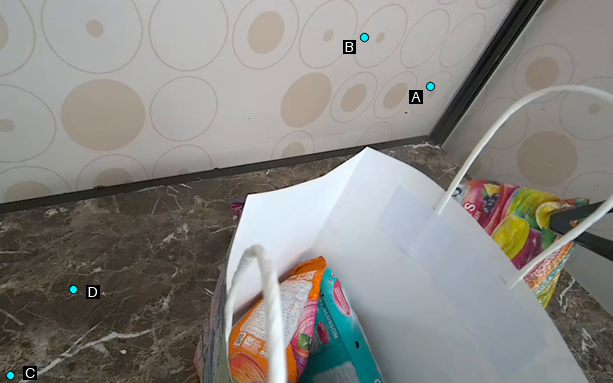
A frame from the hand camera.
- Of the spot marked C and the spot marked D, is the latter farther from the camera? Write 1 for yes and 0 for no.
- 1
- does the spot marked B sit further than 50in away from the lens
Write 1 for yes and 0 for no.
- 0
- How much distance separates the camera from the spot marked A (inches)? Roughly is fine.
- 31in
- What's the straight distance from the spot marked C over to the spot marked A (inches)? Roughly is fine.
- 33in
